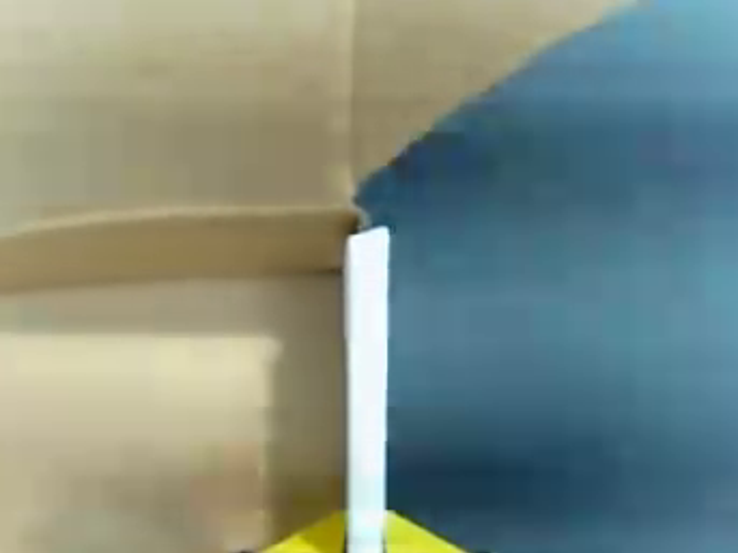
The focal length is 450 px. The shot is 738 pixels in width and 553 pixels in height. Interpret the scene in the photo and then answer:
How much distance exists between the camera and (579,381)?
0.358ft

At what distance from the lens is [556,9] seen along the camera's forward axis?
121mm

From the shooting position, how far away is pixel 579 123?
0.382ft

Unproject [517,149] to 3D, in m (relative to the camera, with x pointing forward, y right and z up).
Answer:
(0.114, 0.040, 0.035)

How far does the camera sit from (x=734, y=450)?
10.9cm

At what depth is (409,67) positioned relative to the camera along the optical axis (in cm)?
11.6

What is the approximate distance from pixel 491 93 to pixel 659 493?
0.129 m

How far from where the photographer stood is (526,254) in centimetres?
11.2

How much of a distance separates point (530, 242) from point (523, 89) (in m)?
0.045

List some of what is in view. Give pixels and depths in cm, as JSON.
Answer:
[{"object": "box", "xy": [69, 433], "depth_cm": 10.0}, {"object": "dark table", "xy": [650, 388], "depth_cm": 11.0}]

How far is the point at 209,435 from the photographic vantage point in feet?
0.333

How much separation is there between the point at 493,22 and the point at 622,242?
0.246ft

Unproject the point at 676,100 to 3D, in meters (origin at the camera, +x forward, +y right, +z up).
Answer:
(0.120, 0.104, 0.064)

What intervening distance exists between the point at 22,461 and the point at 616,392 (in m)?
0.177

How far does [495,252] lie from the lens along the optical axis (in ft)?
0.365
